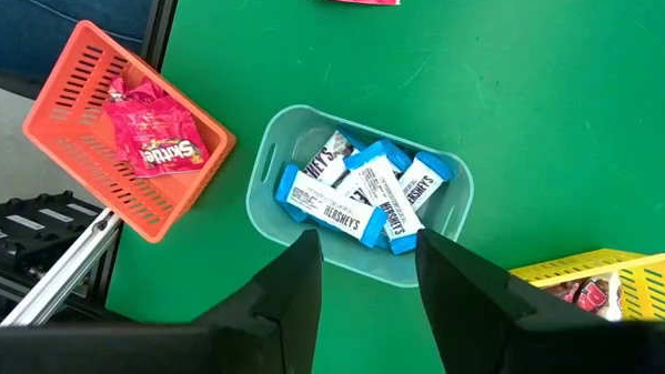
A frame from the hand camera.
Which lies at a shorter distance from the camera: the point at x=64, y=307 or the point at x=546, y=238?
point at x=546, y=238

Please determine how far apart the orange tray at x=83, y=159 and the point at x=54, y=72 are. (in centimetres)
7

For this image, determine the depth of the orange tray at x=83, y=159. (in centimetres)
32

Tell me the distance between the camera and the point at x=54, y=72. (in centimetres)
29

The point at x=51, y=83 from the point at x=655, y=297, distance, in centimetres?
49

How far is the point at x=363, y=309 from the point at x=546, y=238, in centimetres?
17

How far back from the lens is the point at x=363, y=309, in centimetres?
33

